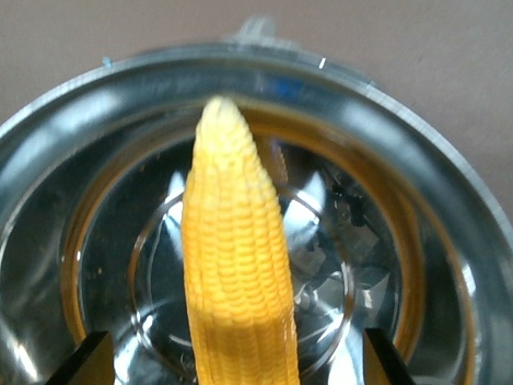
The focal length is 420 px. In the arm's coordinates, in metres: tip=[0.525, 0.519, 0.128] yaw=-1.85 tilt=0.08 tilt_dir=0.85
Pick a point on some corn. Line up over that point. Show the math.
Corn: pixel (240, 302)
Going straight down, the gripper lands at: (243, 324)
Error right in the image ≈ -0.001 m
Error up in the image ≈ 0.010 m
Image right, in the arm's axes = (cos(yaw), sin(yaw)) = (cos(-1.85), sin(-1.85)) = (-0.276, -0.961)
Image up, in the arm's axes = (-sin(yaw), cos(yaw)) = (0.961, -0.276)
Move = error right × image right + error up × image up = -0.001 × (-0.276, -0.961) + 0.010 × (0.961, -0.276) = (0.010, -0.002) m
Goal = tip + move = (0.525, 0.519) + (0.010, -0.002) = (0.535, 0.517) m
Distance to move = √(0.010² + (-0.002)²) = 0.010 m
Lined up before the move (within 0.02 m)? 0.010 < 0.02, so yes
